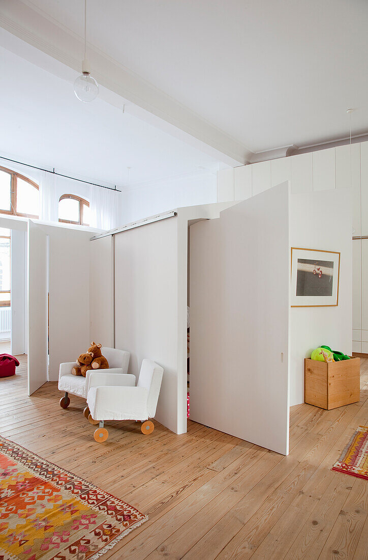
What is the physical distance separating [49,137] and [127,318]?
4.09 metres

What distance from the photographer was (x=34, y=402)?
4.58 meters

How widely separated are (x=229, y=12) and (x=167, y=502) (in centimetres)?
435

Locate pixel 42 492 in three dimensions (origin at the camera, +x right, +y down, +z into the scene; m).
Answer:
(-1.00, 1.50, 2.57)

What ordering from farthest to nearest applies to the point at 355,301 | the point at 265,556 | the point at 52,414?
the point at 355,301 → the point at 52,414 → the point at 265,556

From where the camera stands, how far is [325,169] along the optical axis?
265 inches

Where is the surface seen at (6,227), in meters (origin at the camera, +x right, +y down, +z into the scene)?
(-2.55, -0.76, 5.21)

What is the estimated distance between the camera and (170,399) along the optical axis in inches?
145

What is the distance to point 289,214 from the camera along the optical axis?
3023 millimetres

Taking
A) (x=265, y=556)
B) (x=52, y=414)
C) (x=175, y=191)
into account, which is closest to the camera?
(x=265, y=556)

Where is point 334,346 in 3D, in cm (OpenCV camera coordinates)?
(197, 87, 476)

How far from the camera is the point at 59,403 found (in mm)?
4500

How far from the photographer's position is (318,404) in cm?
435

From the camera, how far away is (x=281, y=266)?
3.08 metres

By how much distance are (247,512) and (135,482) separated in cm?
86

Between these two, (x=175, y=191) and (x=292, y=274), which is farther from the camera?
(x=175, y=191)

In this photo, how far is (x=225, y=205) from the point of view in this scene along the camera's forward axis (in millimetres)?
3768

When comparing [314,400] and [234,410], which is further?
[314,400]

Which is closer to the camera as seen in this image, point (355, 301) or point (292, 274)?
point (292, 274)

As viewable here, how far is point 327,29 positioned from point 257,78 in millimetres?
1061

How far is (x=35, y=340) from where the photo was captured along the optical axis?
16.4 feet

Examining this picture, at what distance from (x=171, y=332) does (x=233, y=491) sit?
1.58 m

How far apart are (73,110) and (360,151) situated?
4932 millimetres
